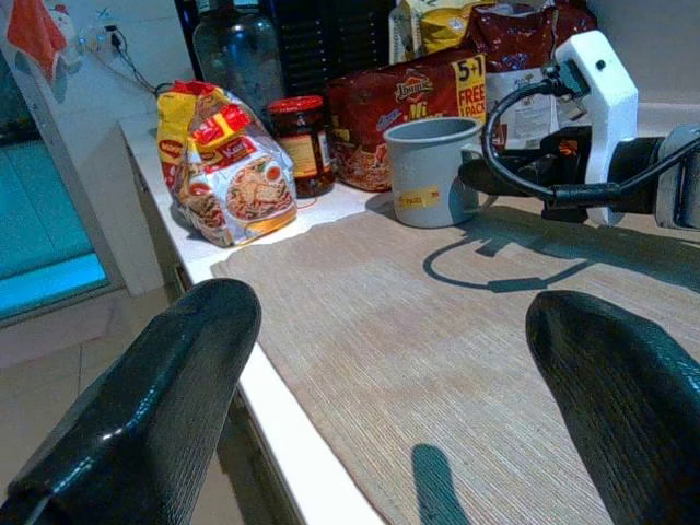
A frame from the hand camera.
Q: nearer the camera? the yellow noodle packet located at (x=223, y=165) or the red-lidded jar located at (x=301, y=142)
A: The yellow noodle packet.
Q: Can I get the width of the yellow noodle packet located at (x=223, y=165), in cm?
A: 11.5 centimeters.
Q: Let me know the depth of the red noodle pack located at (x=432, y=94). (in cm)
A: 48.5 centimeters.
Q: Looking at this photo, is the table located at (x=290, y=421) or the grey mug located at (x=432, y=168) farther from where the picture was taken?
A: The grey mug.
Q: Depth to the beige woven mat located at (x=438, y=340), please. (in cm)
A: 25.5 centimeters.
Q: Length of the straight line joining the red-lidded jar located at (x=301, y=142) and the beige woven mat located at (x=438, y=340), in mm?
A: 312 millimeters.
